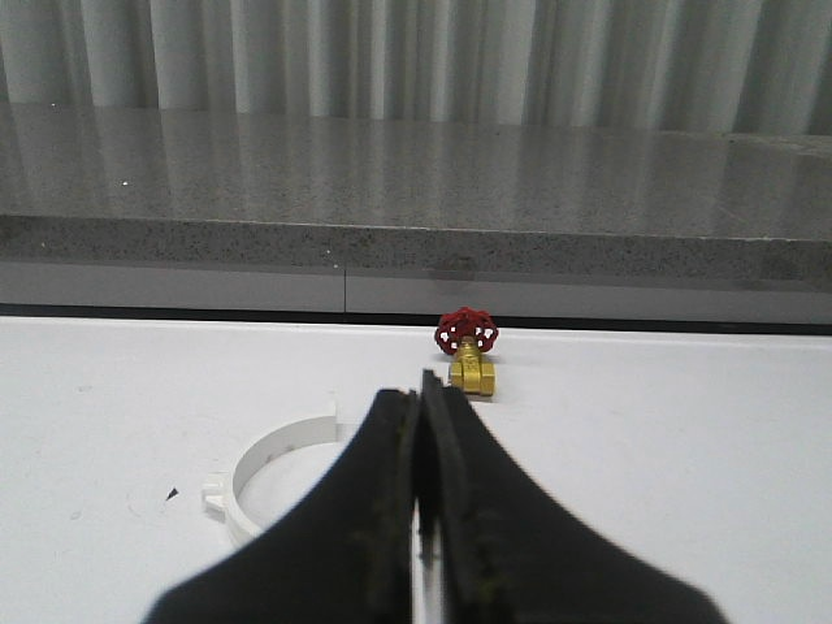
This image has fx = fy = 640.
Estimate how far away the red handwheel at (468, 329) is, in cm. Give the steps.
Actual size ≈ 5.0 cm
Edge pixels: (435, 332), (496, 327)
Apparent size = √((496 - 435)² + (332 - 327)²) = 61 px
Distance from the camera = focal length · actual size / apparent size = 640 · 5.0 / 61 = 52.5 cm
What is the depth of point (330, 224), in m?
0.557
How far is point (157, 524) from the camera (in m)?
0.360
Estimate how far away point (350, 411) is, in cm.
46.8
